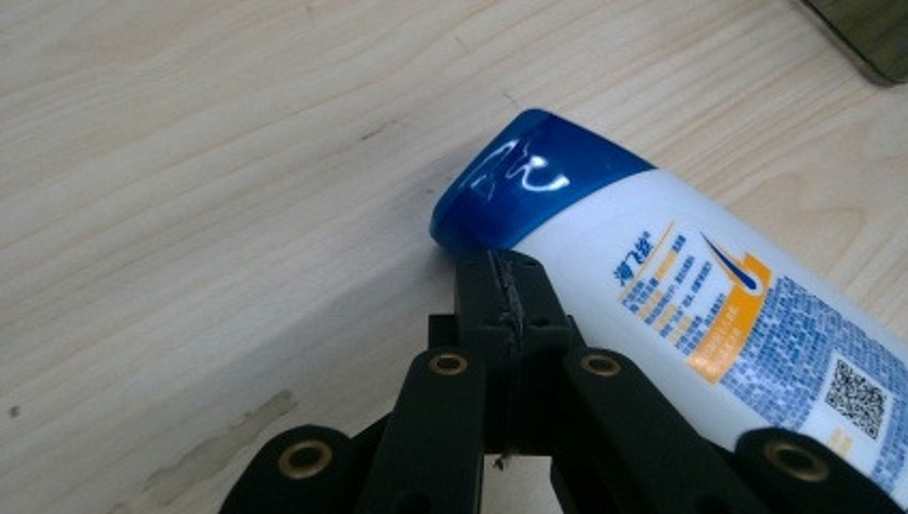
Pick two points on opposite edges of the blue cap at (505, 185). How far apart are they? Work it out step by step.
Real size ≈ 5.1 cm
Edge pixels: (430, 228), (596, 135)
Size in the image = √((596 - 430)² + (228 - 135)²) = 190 px
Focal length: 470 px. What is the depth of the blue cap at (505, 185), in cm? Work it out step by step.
Depth = focal length × real size / size in the image = 470 × 5.1 / 190 = 12.6 cm
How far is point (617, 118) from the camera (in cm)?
15.5
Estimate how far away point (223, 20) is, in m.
0.152
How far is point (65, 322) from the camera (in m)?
0.121
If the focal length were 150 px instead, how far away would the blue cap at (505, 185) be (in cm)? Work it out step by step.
Depth = focal length × real size / size in the image = 150 × 5.1 / 190 = 4.0 cm
